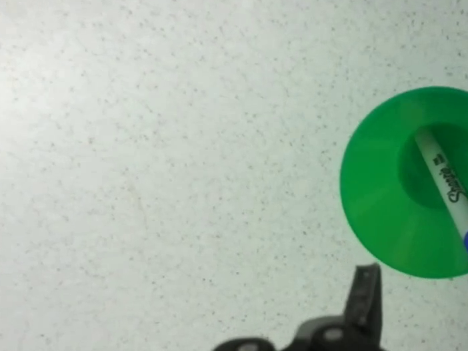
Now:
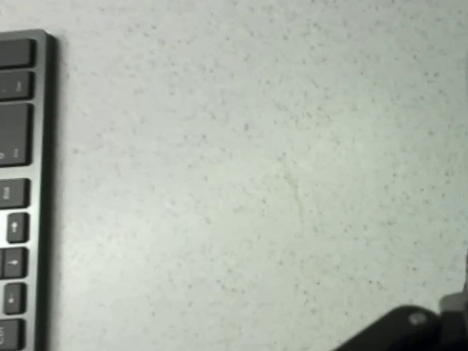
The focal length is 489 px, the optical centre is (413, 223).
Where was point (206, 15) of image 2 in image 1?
[37, 22]
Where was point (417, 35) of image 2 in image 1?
[238, 77]
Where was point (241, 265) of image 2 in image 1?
[99, 256]
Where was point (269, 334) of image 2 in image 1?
[127, 310]
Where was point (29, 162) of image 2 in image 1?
out of view
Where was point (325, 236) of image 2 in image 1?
[167, 241]
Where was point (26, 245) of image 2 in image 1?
out of view
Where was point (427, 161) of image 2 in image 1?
[248, 190]
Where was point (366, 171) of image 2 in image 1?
[198, 192]
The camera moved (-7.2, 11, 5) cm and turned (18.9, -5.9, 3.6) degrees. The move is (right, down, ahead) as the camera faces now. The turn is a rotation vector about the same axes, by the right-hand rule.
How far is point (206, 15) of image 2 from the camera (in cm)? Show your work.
Same point in image 1: (37, 22)
Lens distortion: small
Corrected for the turn = (37, 22) rotated by (-18.9, 5.9, -3.6) degrees = (127, 220)
Disparity in y = 220 − 15 = 205 px
Pixels from centre = 220 − 223 = -3 px
Depth = (focal length × move down − pixels from centre × move ahead) / disparity = (489 × 11 − (-3) × 5) / 205 = (5379 − (-15)) / 205 = 5394 / 205 = 26.3 cm
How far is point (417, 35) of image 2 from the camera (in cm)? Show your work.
Same point in image 1: (238, 77)
Lens distortion: small
Corrected for the turn = (238, 77) rotated by (-18.9, 5.9, -3.6) degrees = (295, 253)
Disparity in y = 253 − 35 = 218 px
Pixels from centre = 253 − 223 = 30 px
Depth = (focal length × move down − pixels from centre × move ahead) / disparity = (489 × 11 − 30 × 5) / 218 = (5379 − 150) / 218 = 5229 / 218 = 24.0 cm
